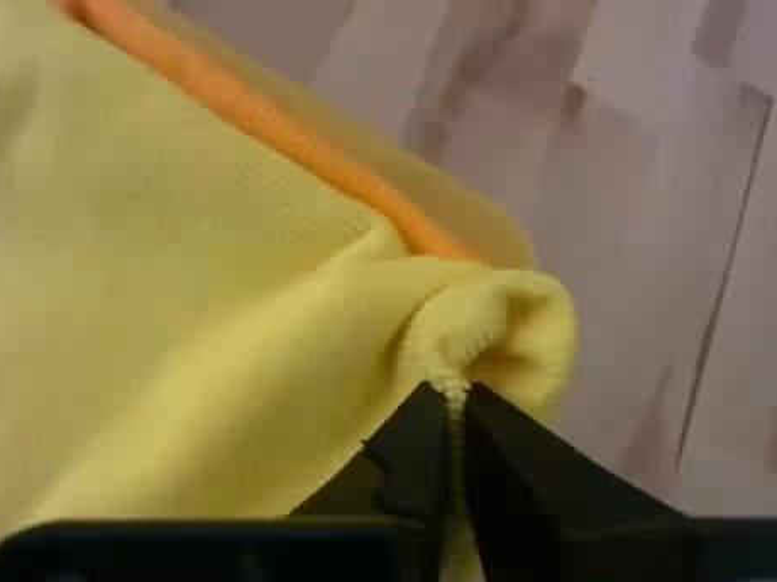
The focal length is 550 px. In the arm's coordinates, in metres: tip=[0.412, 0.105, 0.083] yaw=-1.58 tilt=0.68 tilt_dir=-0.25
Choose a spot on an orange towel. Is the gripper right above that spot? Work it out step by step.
Orange towel: at (246, 110)
Going straight down, the gripper lands at: (393, 435)
Error right in the image ≈ -0.047 m
Error up in the image ≈ 0.072 m
Image right, in the arm's axes = (cos(yaw), sin(yaw)) = (cos(-1.58), sin(-1.58)) = (-0.009, -1.000)
Image up, in the arm's axes = (-sin(yaw), cos(yaw)) = (1.000, -0.009)
Move = error right · image right + error up · image up = -0.047 · (-0.009, -1.000) + 0.072 · (1.000, -0.009) = (0.072, 0.046) m
Target = tip + move = (0.412, 0.105) + (0.072, 0.046) = (0.484, 0.151) m
Distance to move = √(0.072² + 0.046²) = 0.085 m
Lined up (within 0.02 m)? 0.085 ≥ 0.02, so no
